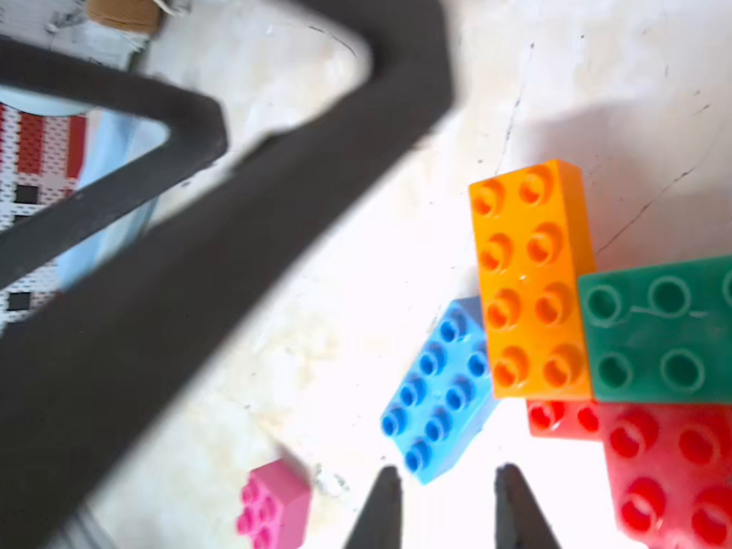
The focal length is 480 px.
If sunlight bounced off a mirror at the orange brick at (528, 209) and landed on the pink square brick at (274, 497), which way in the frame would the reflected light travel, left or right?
left

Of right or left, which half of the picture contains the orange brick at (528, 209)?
right

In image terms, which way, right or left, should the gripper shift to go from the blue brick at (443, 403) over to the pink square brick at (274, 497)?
left

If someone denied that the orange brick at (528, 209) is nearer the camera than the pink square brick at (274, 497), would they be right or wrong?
wrong

